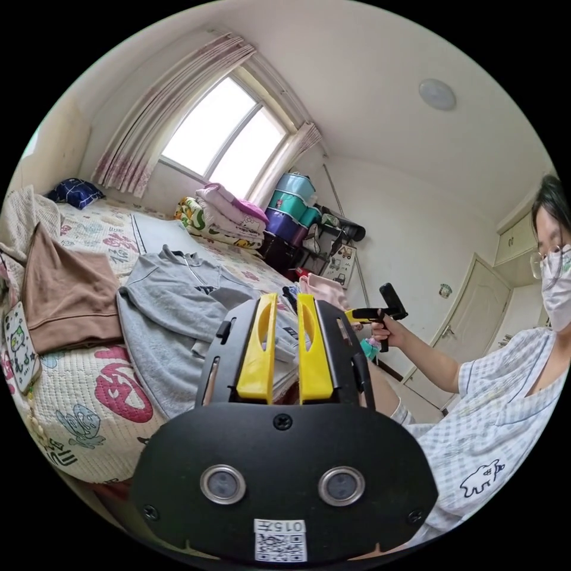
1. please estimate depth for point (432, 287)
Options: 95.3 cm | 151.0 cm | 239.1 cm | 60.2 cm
239.1 cm
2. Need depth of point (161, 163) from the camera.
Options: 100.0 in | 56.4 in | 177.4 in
56.4 in
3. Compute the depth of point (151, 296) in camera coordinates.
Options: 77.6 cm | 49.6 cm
49.6 cm
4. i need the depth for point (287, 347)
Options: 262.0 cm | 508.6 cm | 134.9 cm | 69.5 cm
69.5 cm
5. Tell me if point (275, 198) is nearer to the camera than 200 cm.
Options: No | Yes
No
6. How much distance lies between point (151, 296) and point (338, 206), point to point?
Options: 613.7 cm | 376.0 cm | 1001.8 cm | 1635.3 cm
376.0 cm
